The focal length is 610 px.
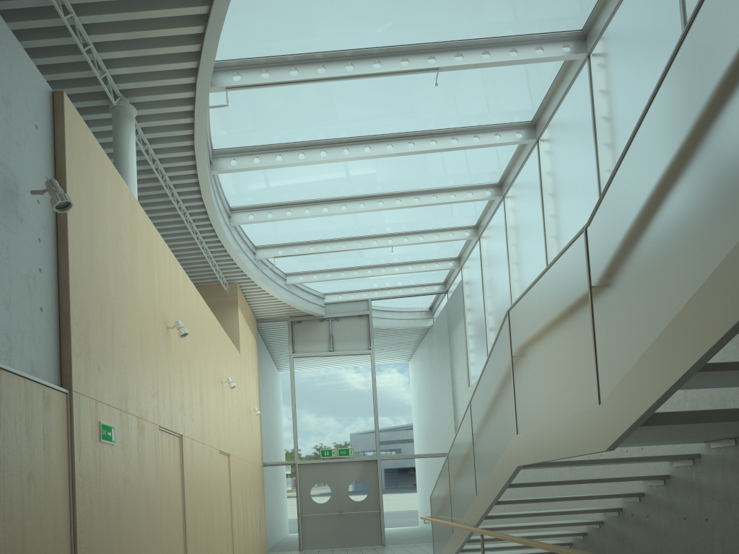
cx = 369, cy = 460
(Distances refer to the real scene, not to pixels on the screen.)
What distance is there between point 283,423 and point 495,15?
32.5 ft

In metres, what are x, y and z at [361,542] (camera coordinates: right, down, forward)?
(-0.20, 1.97, 14.81)

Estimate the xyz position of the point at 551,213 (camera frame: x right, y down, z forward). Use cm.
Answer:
(240, -327, 810)

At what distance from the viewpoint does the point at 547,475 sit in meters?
8.68

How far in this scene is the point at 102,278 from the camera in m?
4.72

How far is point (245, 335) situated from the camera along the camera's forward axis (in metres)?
12.8

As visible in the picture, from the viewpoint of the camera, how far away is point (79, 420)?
413 centimetres

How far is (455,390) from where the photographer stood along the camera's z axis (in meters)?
14.7

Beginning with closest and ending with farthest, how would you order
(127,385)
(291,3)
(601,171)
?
(127,385) → (291,3) → (601,171)

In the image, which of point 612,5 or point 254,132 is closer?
point 612,5

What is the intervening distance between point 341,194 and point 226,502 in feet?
17.2

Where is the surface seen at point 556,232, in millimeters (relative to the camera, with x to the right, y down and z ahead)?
(2423, -2961, 7965)

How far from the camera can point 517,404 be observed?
479 cm

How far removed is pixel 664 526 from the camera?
5645mm

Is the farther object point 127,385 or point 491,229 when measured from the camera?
point 491,229

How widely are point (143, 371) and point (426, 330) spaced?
34.2 ft

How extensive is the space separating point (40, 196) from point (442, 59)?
15.7 feet

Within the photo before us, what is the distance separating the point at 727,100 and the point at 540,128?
6.97m

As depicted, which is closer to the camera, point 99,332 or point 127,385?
point 99,332

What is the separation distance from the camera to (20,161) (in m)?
3.67

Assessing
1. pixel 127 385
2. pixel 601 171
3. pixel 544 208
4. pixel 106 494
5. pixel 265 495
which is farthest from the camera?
pixel 265 495

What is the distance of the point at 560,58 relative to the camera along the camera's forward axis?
675cm

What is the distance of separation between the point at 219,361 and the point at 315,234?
344cm
